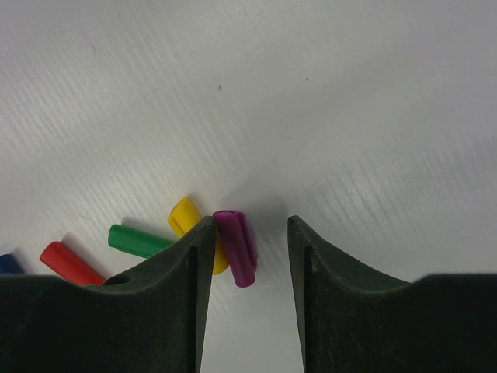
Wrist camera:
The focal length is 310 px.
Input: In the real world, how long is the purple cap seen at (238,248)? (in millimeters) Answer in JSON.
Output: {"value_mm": 41}
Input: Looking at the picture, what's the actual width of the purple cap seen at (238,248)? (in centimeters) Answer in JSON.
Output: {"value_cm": 1.5}
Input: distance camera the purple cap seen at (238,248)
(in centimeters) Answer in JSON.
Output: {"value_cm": 15.2}
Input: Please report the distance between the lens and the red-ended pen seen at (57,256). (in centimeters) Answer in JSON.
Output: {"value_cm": 15.4}
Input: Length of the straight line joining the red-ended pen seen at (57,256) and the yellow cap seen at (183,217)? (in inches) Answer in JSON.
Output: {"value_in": 2.7}
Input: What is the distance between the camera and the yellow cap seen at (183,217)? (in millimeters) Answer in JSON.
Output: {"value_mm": 150}
